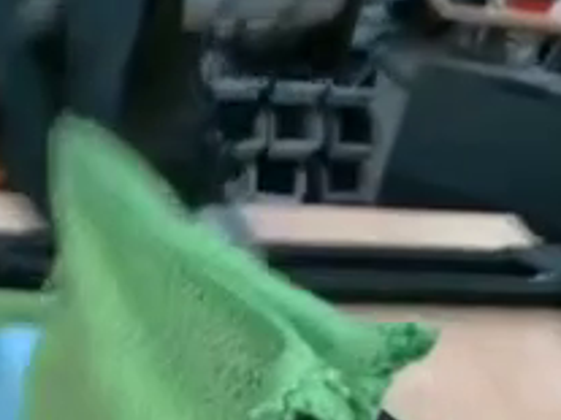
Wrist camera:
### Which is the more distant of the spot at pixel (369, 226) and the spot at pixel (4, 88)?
The spot at pixel (369, 226) is farther.

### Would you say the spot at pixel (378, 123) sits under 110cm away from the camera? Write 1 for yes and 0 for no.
0

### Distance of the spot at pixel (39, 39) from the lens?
The depth is 20.8cm.

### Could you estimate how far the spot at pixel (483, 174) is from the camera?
That's 219.3cm.

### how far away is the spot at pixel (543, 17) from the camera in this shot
It's 243.6cm away.

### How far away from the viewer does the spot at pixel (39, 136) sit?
Maybe 19.7cm.

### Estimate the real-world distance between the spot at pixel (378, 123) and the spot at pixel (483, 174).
I get 46.5cm.

